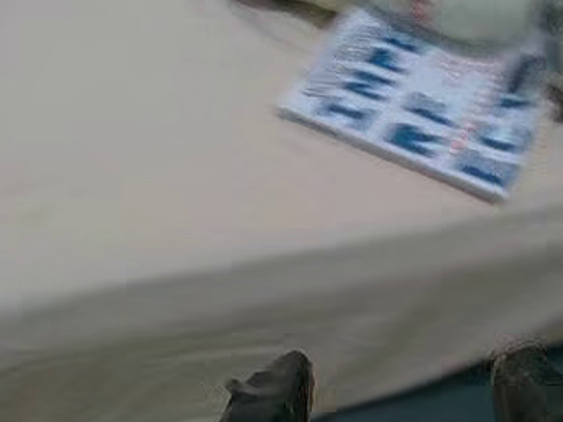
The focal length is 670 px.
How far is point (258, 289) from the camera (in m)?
0.54
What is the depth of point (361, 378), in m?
0.64
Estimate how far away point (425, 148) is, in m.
0.54
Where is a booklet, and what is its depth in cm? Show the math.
Position in the image: (427, 104)
Edge pixels: (326, 43), (535, 130)
Apparent size = √((535 - 326)² + (130 - 43)²) = 226 px
Real size ≈ 20.1 cm
Depth = focal length · real size / apparent size = 670 · 20.1 / 226 = 59.6 cm
